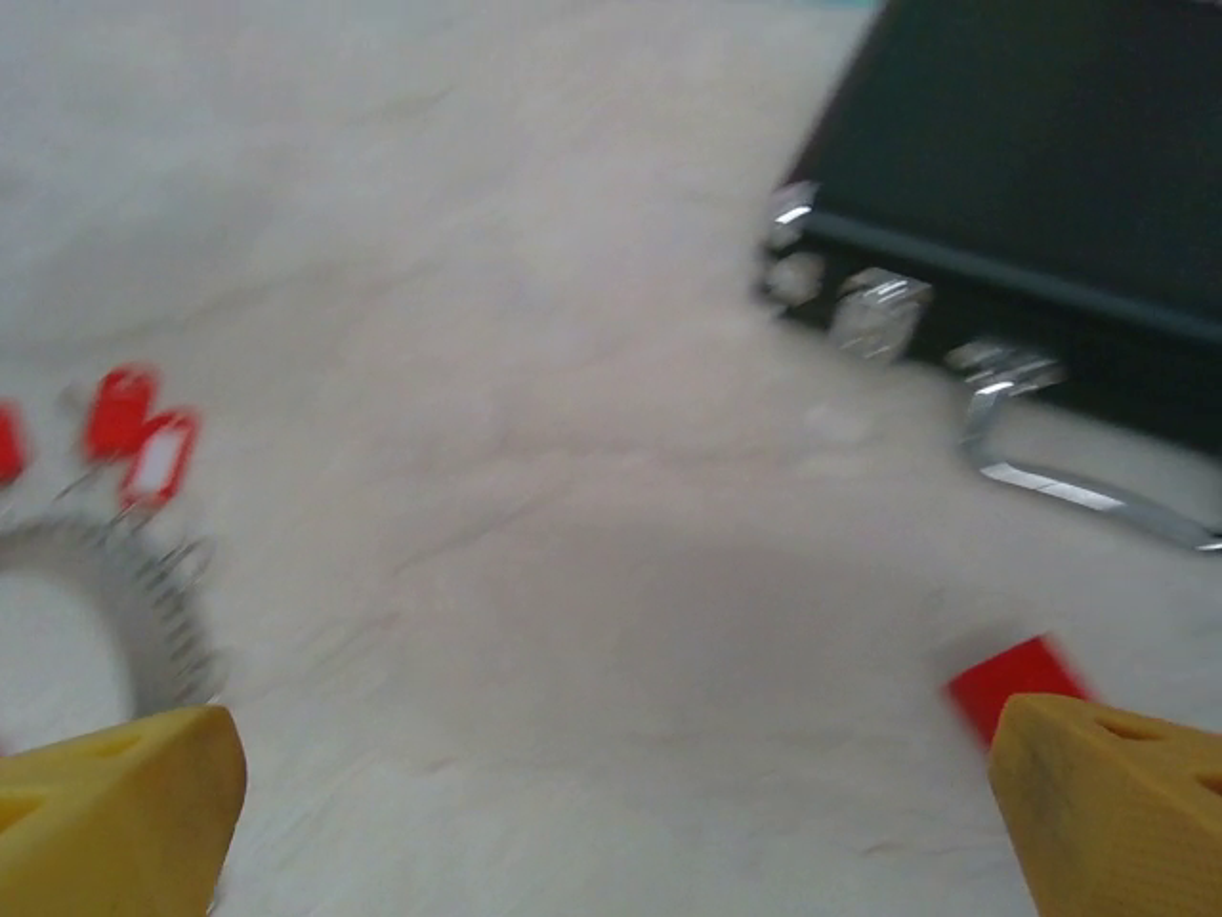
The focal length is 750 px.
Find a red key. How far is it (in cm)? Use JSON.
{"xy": [125, 396], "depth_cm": 32.7}
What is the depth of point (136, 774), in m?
0.07
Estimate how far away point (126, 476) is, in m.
0.31
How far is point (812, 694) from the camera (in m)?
0.25
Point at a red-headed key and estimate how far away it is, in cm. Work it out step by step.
Location: (155, 476)
Edges: (141, 507), (183, 409)
Span in pixels = √((183 - 141)² + (507 - 409)²) = 107 px
True span ≈ 4.7 cm
Depth = focal length · true span / span in pixels = 750 · 4.7 / 107 = 32.9 cm
